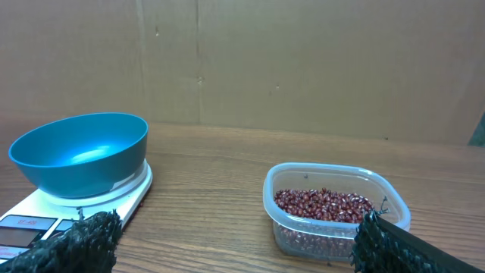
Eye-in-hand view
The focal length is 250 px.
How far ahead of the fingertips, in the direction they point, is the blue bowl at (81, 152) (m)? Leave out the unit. 0.281
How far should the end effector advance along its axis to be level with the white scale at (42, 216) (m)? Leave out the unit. 0.167
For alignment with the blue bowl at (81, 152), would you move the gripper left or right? left
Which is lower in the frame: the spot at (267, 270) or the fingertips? the spot at (267, 270)
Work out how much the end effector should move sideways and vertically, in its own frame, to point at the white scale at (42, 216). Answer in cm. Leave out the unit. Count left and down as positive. +25.4, +15.2
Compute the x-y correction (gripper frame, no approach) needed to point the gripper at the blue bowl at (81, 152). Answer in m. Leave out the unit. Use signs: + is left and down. +0.265, +0.122
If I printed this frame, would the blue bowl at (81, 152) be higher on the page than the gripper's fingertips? yes
